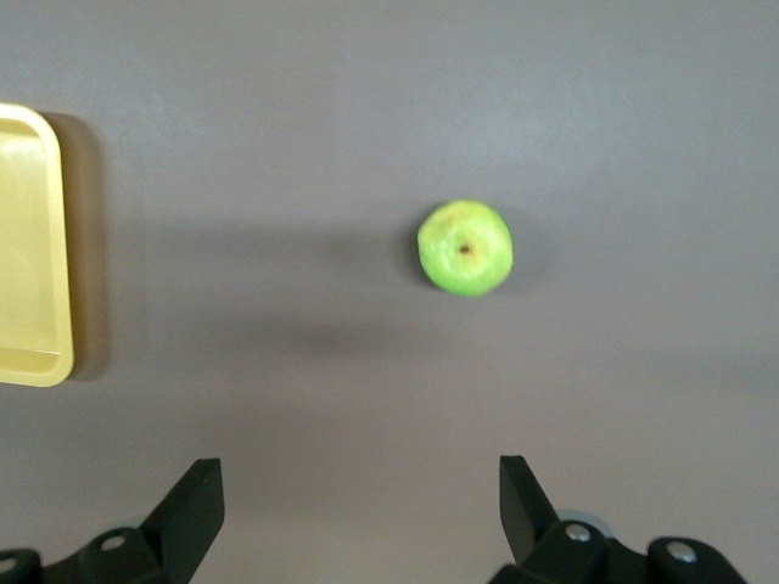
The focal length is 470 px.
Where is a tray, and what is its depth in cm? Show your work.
Position in the image: (27, 243)
Edge pixels: (36, 113), (36, 383)
Size in pixels = 383 - 113 = 270 px
Real size: about 25.4 cm
Distance from the camera = focal length * real size / size in pixels = 470 * 25.4 / 270 = 44.2 cm
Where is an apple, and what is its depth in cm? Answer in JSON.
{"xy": [465, 250], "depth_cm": 35.3}
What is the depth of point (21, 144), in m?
0.43
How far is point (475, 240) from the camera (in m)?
0.35
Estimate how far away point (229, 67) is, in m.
0.41
